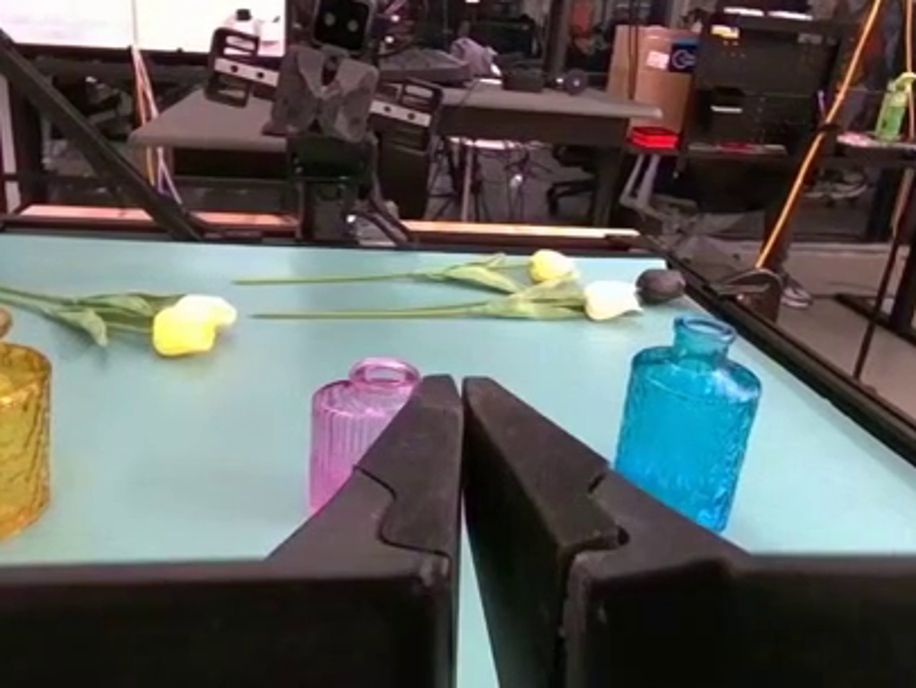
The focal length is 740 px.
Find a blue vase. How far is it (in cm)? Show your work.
Location: (693, 394)
Edge pixels: (627, 403), (747, 433)
Size in the image = sqrt((747 - 627)^2 + (433 - 403)^2) = 124 px
Physical size ≈ 5.9 cm
Depth = focal length * physical size / size in the image = 740 * 5.9 / 124 = 35.2 cm
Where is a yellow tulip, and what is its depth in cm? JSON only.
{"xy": [552, 268], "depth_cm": 72.3}
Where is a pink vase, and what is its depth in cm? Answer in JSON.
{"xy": [360, 401], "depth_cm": 34.6}
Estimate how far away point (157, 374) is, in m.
0.50
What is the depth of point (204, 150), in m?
1.05
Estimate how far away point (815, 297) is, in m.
3.37
